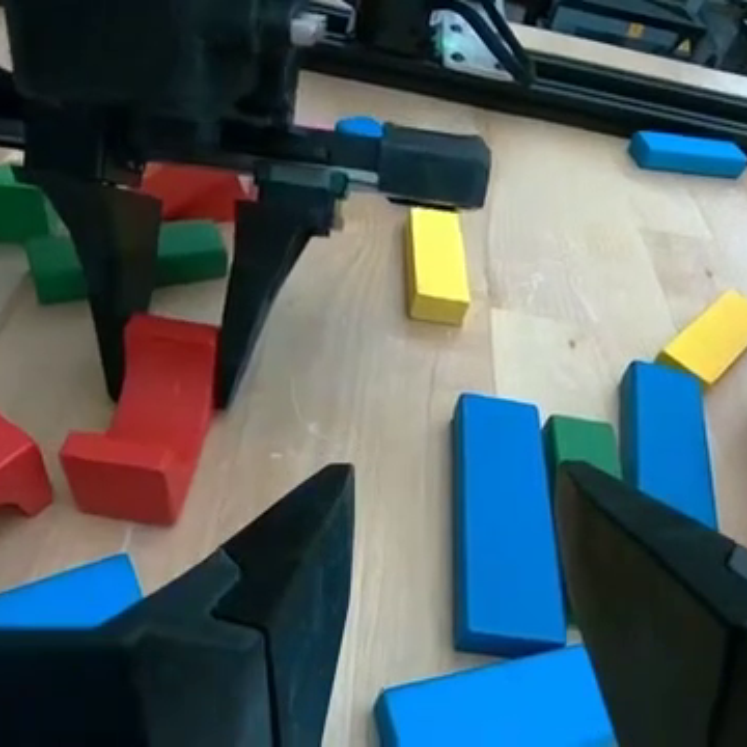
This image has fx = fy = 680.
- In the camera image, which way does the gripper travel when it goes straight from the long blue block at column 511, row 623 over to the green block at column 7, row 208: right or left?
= left
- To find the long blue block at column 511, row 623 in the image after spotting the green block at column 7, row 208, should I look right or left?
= right
